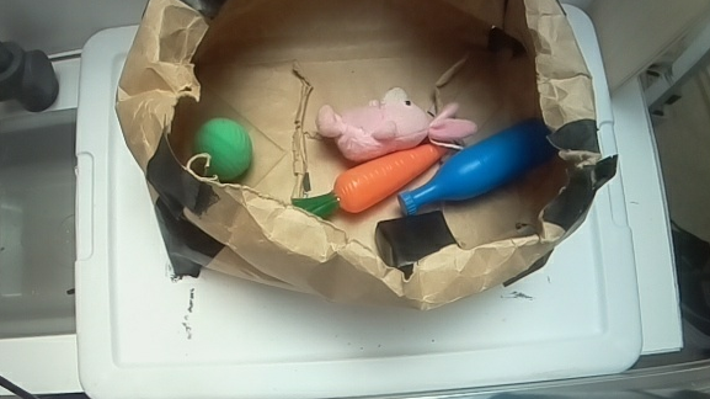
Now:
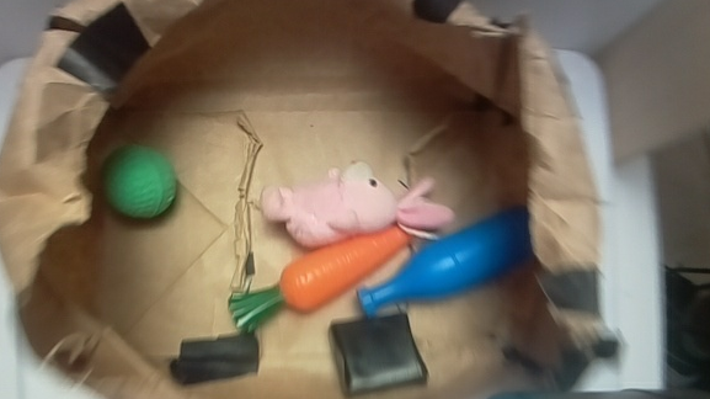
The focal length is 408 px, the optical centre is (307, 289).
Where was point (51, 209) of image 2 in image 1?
[170, 96]
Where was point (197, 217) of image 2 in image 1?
[261, 145]
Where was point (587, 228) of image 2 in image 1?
[582, 95]
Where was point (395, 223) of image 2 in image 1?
[427, 139]
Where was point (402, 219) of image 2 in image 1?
[434, 134]
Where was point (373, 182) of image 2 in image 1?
[408, 103]
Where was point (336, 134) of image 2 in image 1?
[373, 77]
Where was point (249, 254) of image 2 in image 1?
[305, 173]
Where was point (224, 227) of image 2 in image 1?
[284, 152]
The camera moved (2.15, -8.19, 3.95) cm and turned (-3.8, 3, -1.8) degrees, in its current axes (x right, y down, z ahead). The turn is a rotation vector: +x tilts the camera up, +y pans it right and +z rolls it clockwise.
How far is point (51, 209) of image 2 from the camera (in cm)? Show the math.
In image 1: (170, 96)
Lens distortion: too large to triangulate
Depth ~ 14.8 cm
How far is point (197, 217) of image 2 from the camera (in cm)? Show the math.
In image 1: (261, 145)
Lens distortion: small
Without the rotation = (261, 145) rotated by (3.8, -3, 1.8) degrees = (243, 111)
Parallax in y = 111 - 217 = -106 px
Pixels from centre = 111 - 289 = -178 px
Depth = (focal length * move down - pixels from centre * move ahead) / parallax = (408 * (-8.19) - (-178) * 3.95) / (-106) = (-3341.52 - (-703.1)) / (-106) = -2638.42 / (-106) = 24.9 cm
